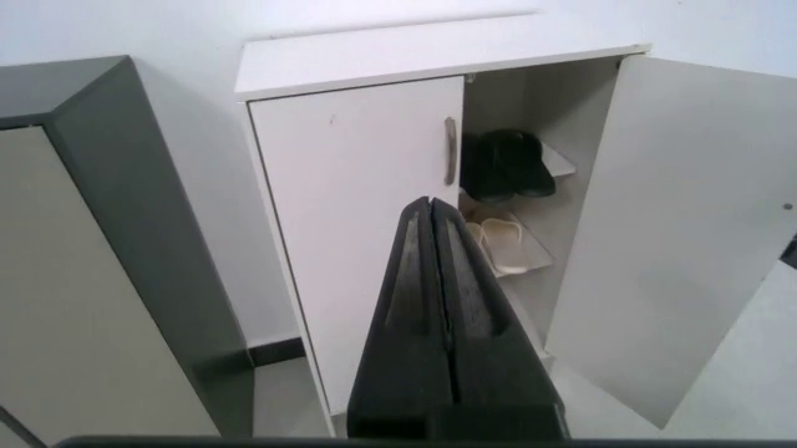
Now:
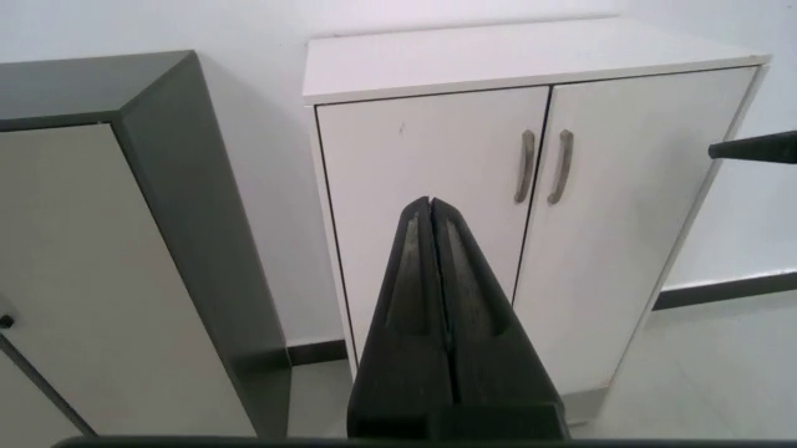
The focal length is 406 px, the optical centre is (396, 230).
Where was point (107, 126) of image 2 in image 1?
[39, 129]
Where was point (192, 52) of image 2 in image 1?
[127, 58]
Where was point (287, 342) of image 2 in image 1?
[247, 344]
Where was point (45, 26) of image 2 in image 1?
out of view
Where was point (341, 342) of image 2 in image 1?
[298, 340]
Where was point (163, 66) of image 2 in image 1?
[97, 70]
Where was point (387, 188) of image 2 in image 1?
[324, 177]
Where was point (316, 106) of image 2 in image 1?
[249, 102]
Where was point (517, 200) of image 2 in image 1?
[447, 183]
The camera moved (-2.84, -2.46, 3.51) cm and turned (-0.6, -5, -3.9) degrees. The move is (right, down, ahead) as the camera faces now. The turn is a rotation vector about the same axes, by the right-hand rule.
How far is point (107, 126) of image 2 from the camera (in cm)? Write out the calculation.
Match in image 1: (39, 129)
Lens distortion: small
Without the rotation = (39, 129) rotated by (0.6, 5, 3.9) degrees = (104, 110)
Disparity in y = 110 - 126 = -16 px
Pixels from centre = 110 - 230 = -120 px
Depth = (focal length × move down - pixels from centre × move ahead) / disparity = (406 × (-2.46) - (-120) × 3.51) / (-16) = (-998.76 - (-421.2)) / (-16) = -577.56 / (-16) = 36.1 cm
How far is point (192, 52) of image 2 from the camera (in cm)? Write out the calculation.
Match in image 1: (127, 58)
Lens distortion: small
Without the rotation = (127, 58) rotated by (0.6, 5, 3.9) degrees = (186, 46)
Disparity in x = 186 - 192 = -6 px, too small to triangulate
Depth by eye ≈ 55.9 cm
